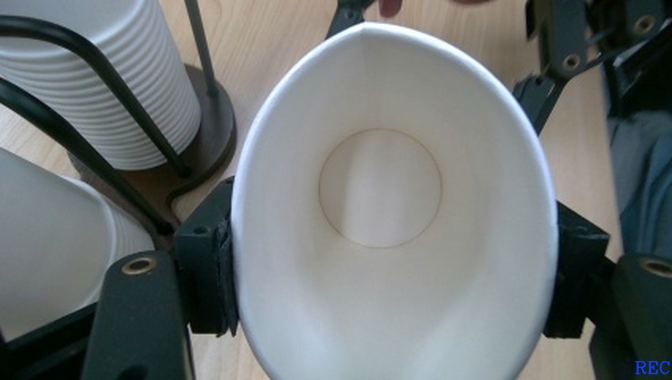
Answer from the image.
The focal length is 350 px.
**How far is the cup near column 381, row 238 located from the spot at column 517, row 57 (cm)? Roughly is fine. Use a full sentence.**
From the cup near column 381, row 238 to the spot at column 517, row 57 it is 27 centimetres.

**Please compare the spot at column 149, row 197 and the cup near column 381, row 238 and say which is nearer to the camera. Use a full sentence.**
Between the cup near column 381, row 238 and the spot at column 149, row 197, the nearer to the camera turns out to be the cup near column 381, row 238.

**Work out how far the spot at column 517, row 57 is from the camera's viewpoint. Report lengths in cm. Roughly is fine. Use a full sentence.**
The range from the camera to the spot at column 517, row 57 is 31 centimetres.

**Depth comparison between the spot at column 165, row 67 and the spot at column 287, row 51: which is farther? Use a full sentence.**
Of the spot at column 165, row 67 and the spot at column 287, row 51, the camera is farther from the spot at column 287, row 51.

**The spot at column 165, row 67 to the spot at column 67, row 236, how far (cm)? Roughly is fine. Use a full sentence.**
The segment joining the spot at column 165, row 67 and the spot at column 67, row 236 has a length of 10 centimetres.

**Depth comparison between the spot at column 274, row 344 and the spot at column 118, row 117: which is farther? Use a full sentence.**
Checking the spot at column 274, row 344 against the spot at column 118, row 117, the farther from the camera turns out to be the spot at column 118, row 117.

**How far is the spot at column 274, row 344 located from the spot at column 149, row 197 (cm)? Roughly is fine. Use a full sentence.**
The spot at column 274, row 344 and the spot at column 149, row 197 are 17 centimetres apart.

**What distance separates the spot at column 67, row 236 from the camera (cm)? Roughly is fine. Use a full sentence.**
From the viewpoint of this photo, the spot at column 67, row 236 is 13 centimetres away.

